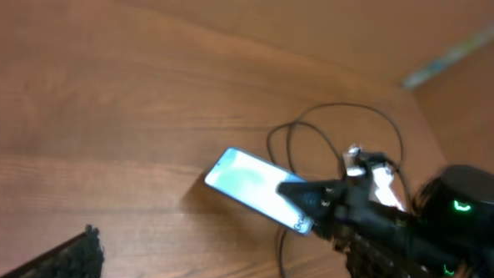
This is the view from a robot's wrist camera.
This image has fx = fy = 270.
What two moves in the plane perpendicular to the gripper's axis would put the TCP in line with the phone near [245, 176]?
2.5cm right, 13.3cm down

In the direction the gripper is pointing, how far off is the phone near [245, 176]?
26.3cm

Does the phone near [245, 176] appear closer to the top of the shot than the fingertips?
yes

